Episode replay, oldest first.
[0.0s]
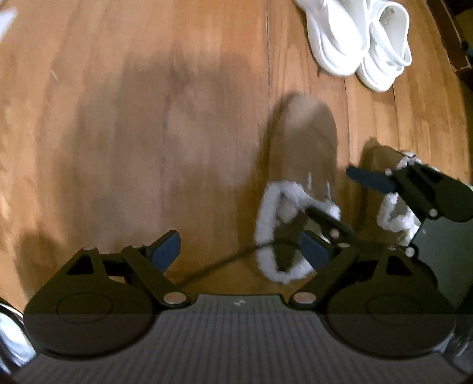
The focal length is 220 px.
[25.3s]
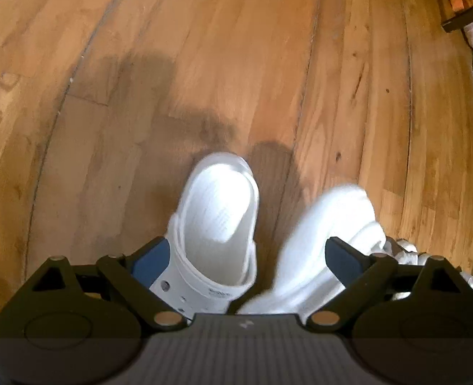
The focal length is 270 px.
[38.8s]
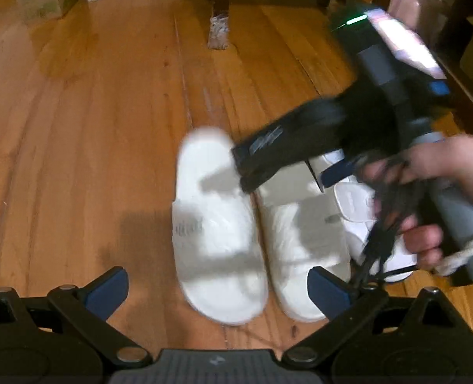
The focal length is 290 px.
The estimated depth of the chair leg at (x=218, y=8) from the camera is 52 cm.
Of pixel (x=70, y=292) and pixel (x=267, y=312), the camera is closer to pixel (x=70, y=292).
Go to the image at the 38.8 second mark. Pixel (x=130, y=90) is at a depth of 53 cm.
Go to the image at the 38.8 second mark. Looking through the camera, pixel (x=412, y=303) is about 8 cm away.
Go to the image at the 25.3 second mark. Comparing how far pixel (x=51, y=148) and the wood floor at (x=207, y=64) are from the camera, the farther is the wood floor at (x=207, y=64).
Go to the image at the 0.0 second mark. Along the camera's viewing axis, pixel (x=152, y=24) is 24 cm out.
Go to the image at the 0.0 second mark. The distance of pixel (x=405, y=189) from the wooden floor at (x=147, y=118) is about 31 cm.
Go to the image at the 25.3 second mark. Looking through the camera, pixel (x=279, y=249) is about 38 cm away.
